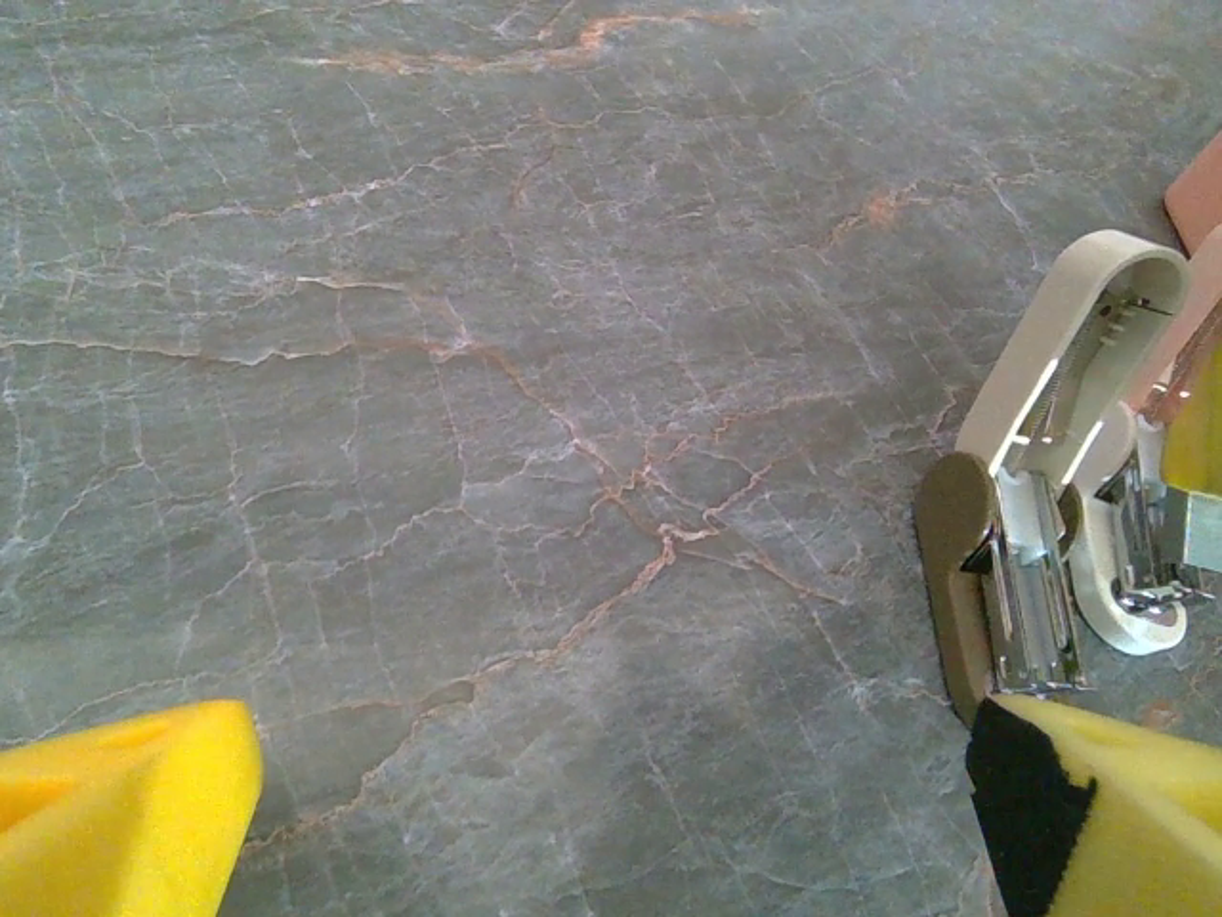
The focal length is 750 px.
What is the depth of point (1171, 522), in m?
0.193
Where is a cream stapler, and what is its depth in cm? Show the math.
Pixel: (1041, 469)
Edges: (1048, 275), (1058, 687)
Size in pixels = √((1058 - 1048)² + (687 - 275)²) = 412 px
Real size ≈ 8.9 cm
Depth = focal length × real size / size in pixels = 750 × 8.9 / 412 = 16.2 cm
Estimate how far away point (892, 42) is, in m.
0.311
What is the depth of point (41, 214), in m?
0.164
